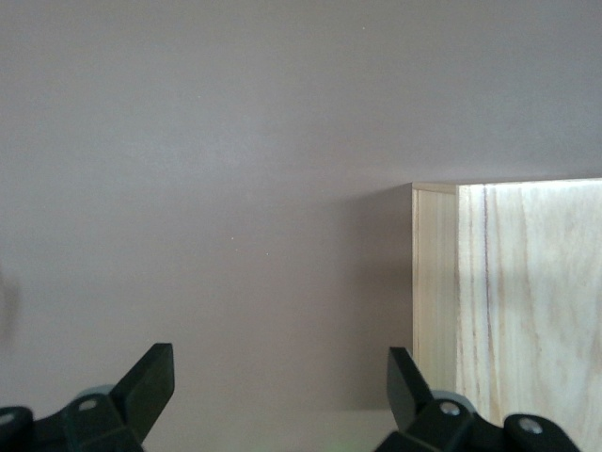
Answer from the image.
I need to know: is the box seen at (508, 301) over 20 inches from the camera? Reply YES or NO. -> NO.
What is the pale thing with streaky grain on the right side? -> It looks like a wooden box or block.
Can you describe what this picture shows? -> Two black gripper fingers reach in from the bottom edge, with a light wooden box-like object at the right against a plain greyish surface.
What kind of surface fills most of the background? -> A plain, smooth greyish surface
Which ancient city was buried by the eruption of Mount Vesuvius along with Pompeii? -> Herculaneum
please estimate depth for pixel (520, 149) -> It's 23.2 inches away.
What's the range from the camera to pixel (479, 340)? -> I'd say 16.5 inches.
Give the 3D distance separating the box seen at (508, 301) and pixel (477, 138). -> They're about 11.7 inches apart.
